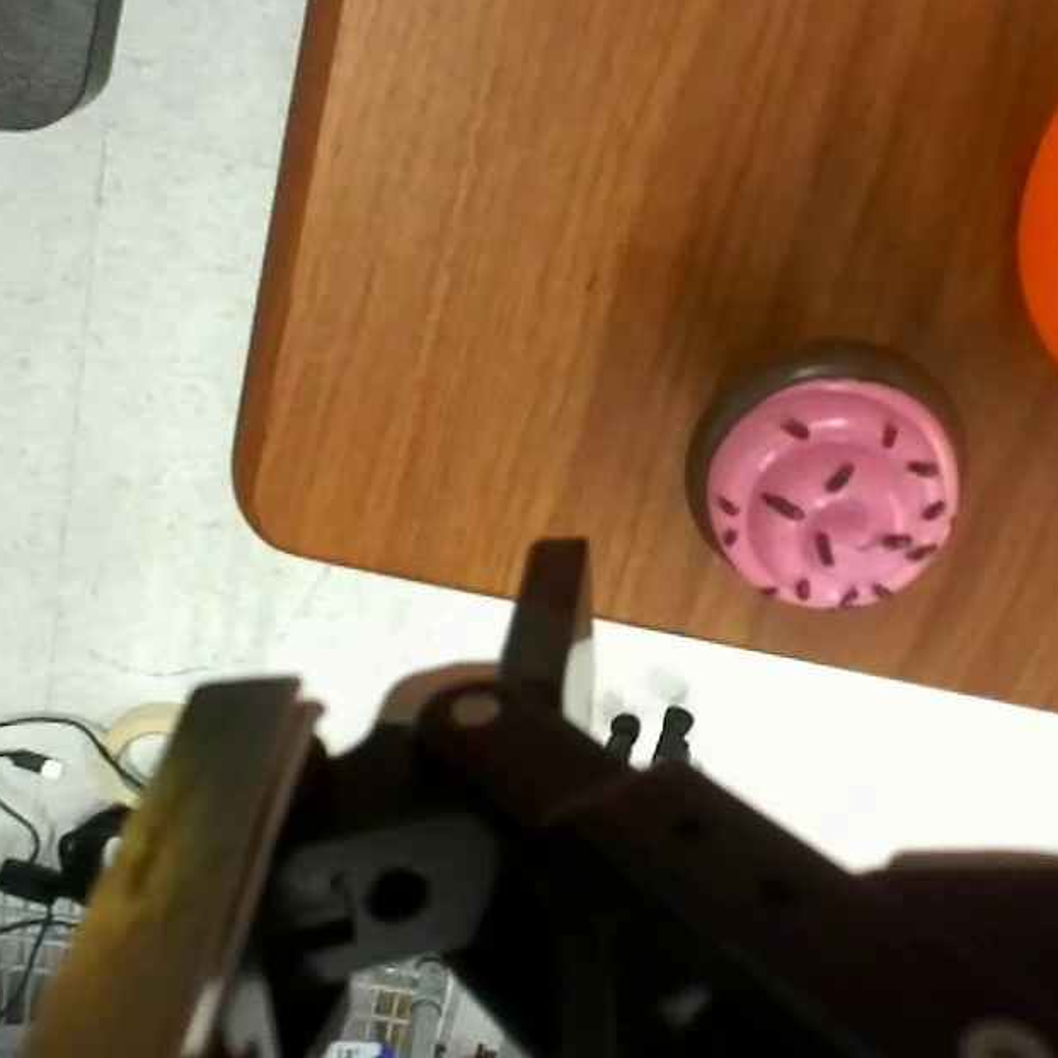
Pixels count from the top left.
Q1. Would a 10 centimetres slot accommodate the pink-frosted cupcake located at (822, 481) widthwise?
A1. yes

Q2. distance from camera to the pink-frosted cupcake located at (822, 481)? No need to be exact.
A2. 20 centimetres

